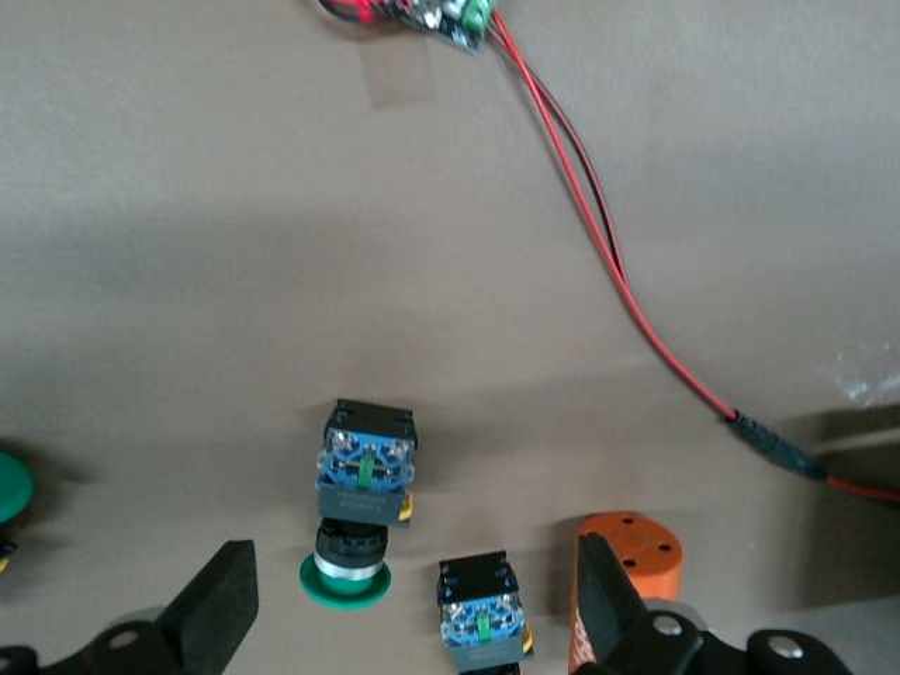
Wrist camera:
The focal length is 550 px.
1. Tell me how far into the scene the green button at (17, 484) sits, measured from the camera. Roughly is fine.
~210 millimeters
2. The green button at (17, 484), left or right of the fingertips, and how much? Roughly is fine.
159 millimeters left
